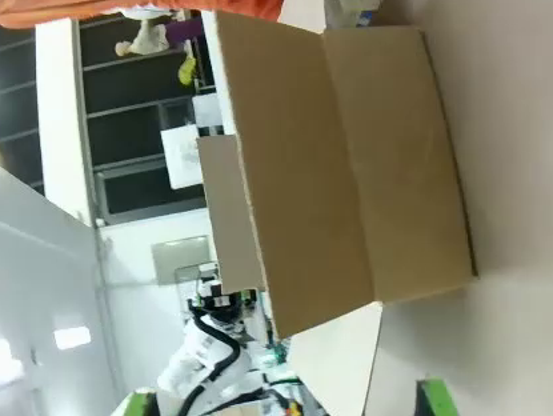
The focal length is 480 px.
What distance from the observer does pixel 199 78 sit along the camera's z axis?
5881 millimetres

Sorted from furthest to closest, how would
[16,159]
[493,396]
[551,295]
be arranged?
[16,159] > [493,396] > [551,295]

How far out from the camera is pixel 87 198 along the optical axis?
17.593 ft

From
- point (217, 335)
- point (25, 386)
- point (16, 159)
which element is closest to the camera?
point (217, 335)

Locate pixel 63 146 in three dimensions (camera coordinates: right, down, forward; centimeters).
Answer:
(-254.2, -78.7, 538.4)

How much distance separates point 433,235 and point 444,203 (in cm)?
3.1

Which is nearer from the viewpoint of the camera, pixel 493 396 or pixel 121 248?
pixel 493 396

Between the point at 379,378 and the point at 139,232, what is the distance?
5.03m

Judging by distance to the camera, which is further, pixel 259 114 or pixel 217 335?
pixel 217 335

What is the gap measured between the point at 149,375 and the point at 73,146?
9.345 feet

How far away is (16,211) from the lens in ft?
11.29

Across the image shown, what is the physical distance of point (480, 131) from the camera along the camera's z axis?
0.38m

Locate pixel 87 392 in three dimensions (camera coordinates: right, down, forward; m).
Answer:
(-1.782, 1.701, 4.046)

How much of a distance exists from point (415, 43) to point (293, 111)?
15.1 centimetres

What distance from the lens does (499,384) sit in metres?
0.40

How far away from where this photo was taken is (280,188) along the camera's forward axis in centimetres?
36.5

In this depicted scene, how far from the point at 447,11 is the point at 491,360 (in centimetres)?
32.5

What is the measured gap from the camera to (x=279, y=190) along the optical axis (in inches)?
14.36

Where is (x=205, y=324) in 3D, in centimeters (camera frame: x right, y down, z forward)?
(-16.1, 26.4, 106.5)

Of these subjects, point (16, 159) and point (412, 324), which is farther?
point (16, 159)

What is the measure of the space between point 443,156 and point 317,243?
0.15 metres

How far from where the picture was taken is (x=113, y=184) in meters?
5.54

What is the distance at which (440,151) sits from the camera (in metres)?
0.42
